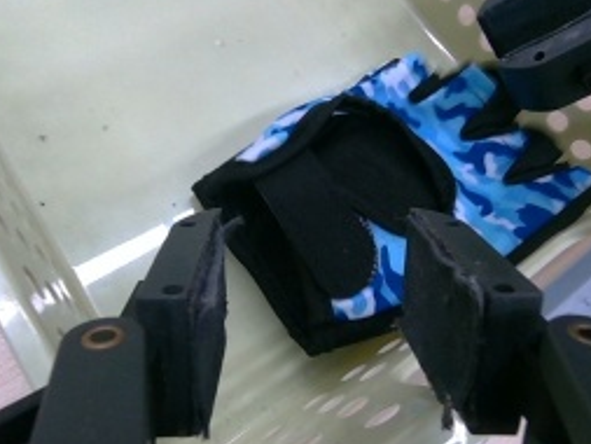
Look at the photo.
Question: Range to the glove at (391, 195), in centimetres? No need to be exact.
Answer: 17

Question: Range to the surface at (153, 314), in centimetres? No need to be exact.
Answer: 7

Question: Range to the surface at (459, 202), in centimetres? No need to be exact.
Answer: 17

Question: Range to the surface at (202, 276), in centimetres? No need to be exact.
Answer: 8

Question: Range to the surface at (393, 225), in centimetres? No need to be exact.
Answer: 16

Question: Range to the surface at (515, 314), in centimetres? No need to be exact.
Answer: 7

